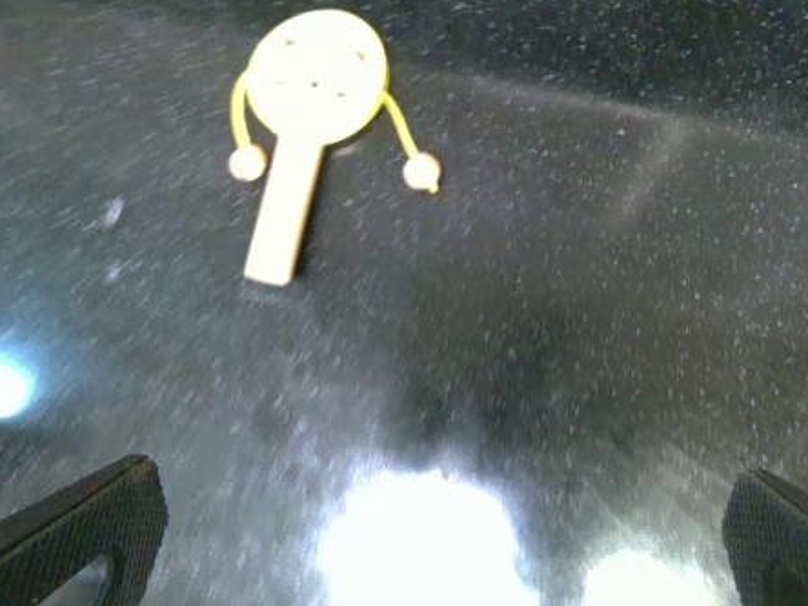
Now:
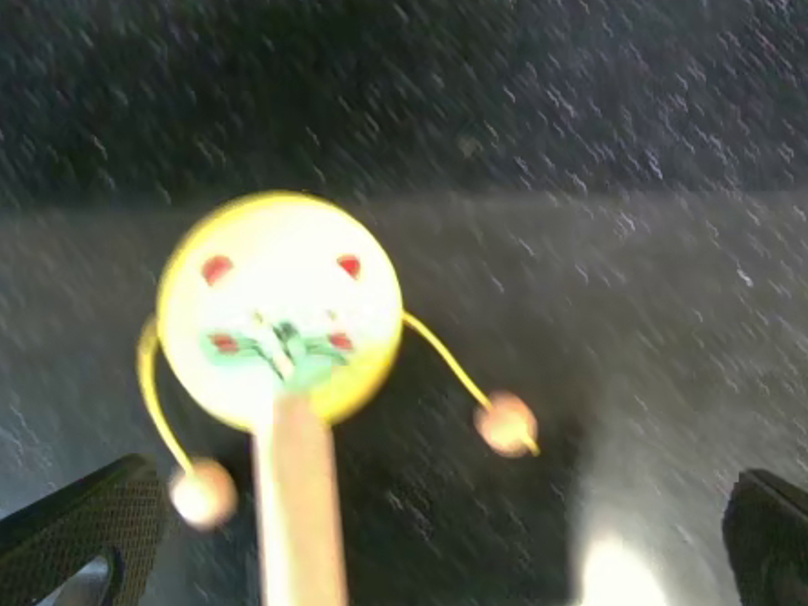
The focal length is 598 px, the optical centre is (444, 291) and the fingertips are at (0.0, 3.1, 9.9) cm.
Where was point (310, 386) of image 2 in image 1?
[319, 118]
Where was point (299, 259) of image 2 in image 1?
[333, 46]
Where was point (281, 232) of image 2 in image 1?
[327, 29]
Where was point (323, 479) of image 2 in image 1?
[310, 171]
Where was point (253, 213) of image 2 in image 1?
[315, 13]
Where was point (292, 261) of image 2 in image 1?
[328, 47]
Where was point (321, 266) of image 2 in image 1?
[344, 52]
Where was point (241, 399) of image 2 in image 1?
[281, 115]
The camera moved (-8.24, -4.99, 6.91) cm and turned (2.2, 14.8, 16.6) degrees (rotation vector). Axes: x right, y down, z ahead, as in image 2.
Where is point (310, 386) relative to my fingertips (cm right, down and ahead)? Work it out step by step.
Same point in image 1: (319, 118)
Lens distortion: small
Without the rotation = (319, 118) rotated by (-2.2, -14.8, -16.6) degrees = (101, 196)
Shift in x = 101 - 310 = -209 px
Pixels from centre = 101 - 444 = -343 px
Depth = (focal length · move right - pixels from centre · move ahead) / shift = (598 · (-8.24) - (-343) · 6.91) / (-209) = (-4927.52 - (-2370.13)) / (-209) = -2557.39 / (-209) = 12.2 cm
Right of the camera = (x - centre x) · depth / focal length = (310 - 444) · 12.2 / 598 = -2.7 cm
Down from the camera = (y - centre y) · depth / focal length = (386 - 291) · 12.2 / 598 = 1.9 cm
From the fingertips = (right, down, depth) - fingertips = (-2.7, 1.9, 12.2) - (0.0, 3.1, 9.9) = (-2.7, -1.2, 2.3) cm
Would closing now pinch that exact spot? no
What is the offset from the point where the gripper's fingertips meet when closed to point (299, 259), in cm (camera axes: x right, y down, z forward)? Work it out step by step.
Same point in image 1: (333, 46)
Lens distortion: small
Without the rotation = (333, 46) rotated by (-2.2, -14.8, -16.6) degrees = (95, 118)
Shift in x = 95 - 299 = -204 px
Pixels from centre = 95 - 444 = -349 px
Depth = (focal length · move right - pixels from centre · move ahead) / shift = (598 · (-8.24) - (-349) · 6.91) / (-204) = (-4927.52 - (-2411.59)) / (-204) = -2515.93 / (-204) = 12.3 cm
Right of the camera = (x - centre x) · depth / focal length = (299 - 444) · 12.3 / 598 = -3.0 cm
Down from the camera = (y - centre y) · depth / focal length = (259 - 291) · 12.3 / 598 = -0.7 cm
From the fingertips = (right, down, depth) - fingertips = (-3.0, -0.7, 12.3) - (0.0, 3.1, 9.9) = (-3.0, -3.8, 2.4) cm
Would closing now pinch that exact spot? no
